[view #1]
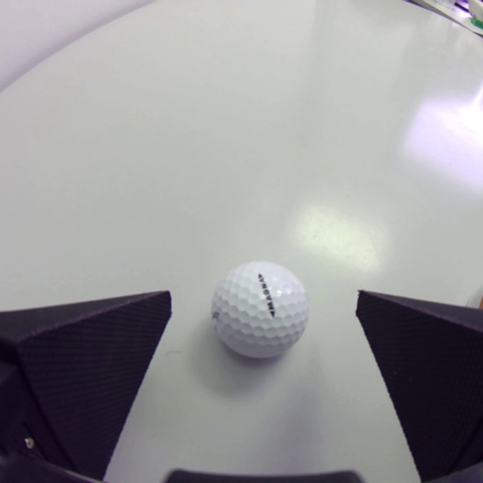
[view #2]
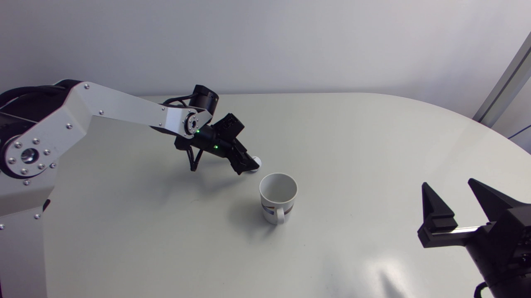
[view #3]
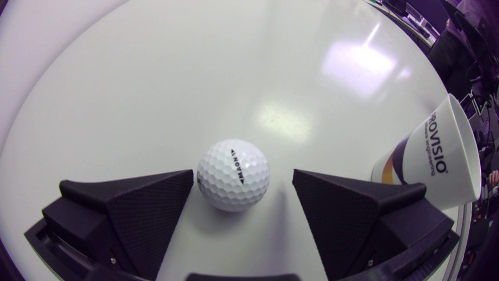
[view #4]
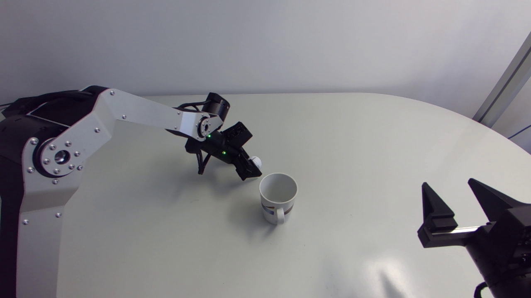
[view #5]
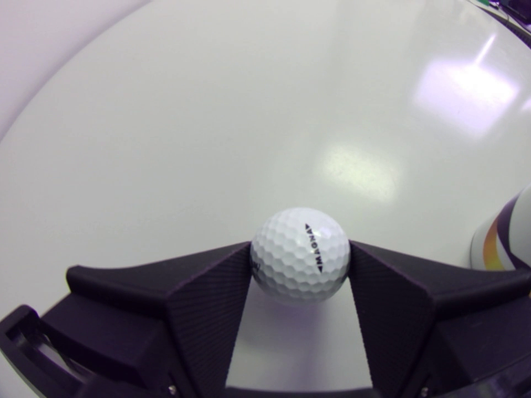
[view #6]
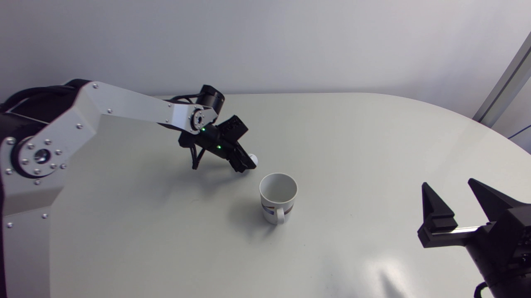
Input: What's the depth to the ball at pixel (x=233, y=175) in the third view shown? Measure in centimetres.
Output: It's about 9 centimeters away.
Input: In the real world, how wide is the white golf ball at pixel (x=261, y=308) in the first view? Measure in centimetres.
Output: I'd put it at 4 centimeters.
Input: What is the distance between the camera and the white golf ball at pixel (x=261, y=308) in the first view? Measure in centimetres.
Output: The depth is 11 centimeters.
